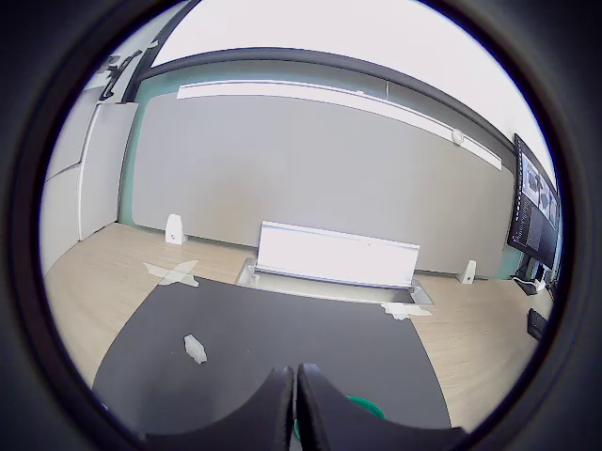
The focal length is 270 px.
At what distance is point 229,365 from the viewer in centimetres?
23.2

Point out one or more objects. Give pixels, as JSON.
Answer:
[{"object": "lid", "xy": [369, 409]}]

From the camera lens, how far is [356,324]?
34.8 cm

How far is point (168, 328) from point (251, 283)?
0.654ft

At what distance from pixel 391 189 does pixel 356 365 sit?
1.081 ft

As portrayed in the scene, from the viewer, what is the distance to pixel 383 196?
47.6 centimetres

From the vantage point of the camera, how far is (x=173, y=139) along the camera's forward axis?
1.440 ft

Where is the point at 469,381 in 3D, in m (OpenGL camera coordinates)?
(0.225, -0.202, -0.199)

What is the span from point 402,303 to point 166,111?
1.964ft

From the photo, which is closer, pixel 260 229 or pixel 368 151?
pixel 368 151

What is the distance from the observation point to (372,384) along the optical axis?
0.755 feet

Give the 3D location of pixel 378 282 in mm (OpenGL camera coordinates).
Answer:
(150, -99, -512)

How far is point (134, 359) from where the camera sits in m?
0.18

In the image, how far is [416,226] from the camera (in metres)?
0.49

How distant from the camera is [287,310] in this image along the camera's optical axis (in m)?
0.36

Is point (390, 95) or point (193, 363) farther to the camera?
point (390, 95)

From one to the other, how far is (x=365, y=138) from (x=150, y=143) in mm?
441
